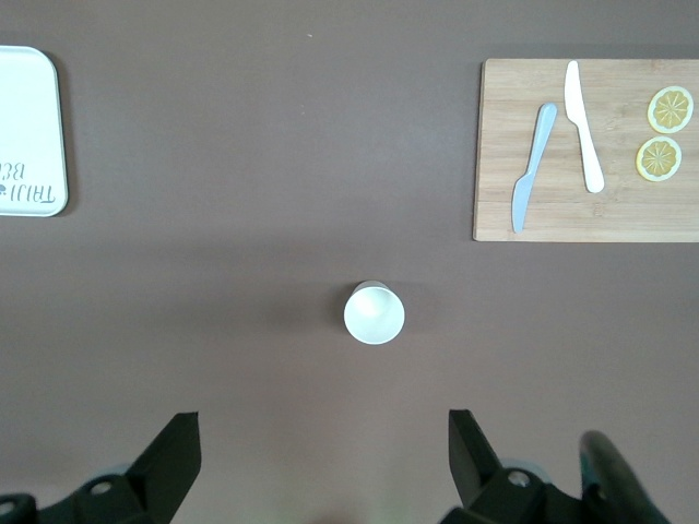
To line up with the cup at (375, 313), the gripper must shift right.
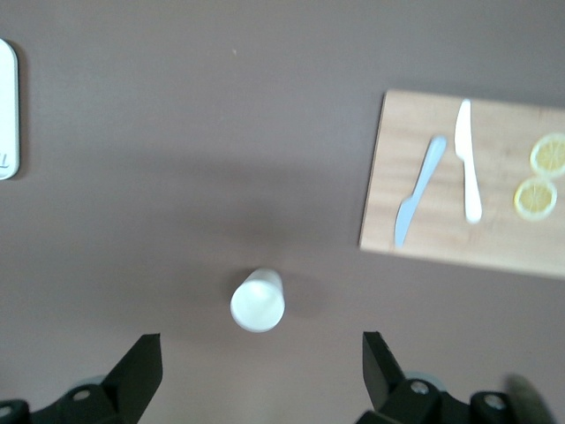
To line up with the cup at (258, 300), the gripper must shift left.
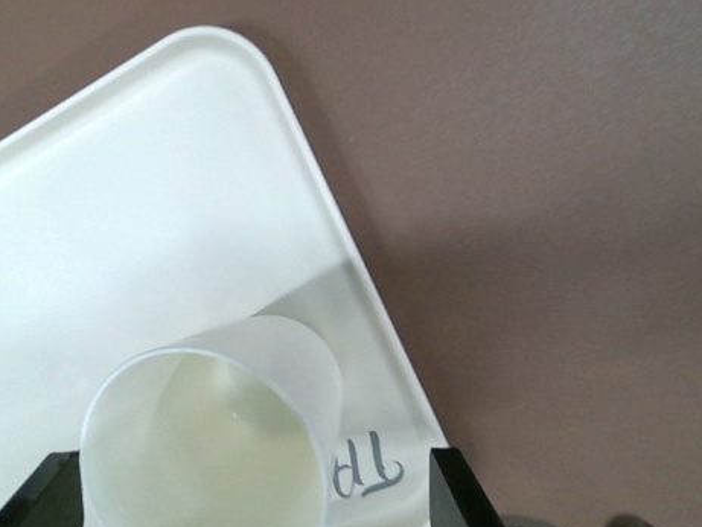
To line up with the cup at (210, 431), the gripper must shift left.
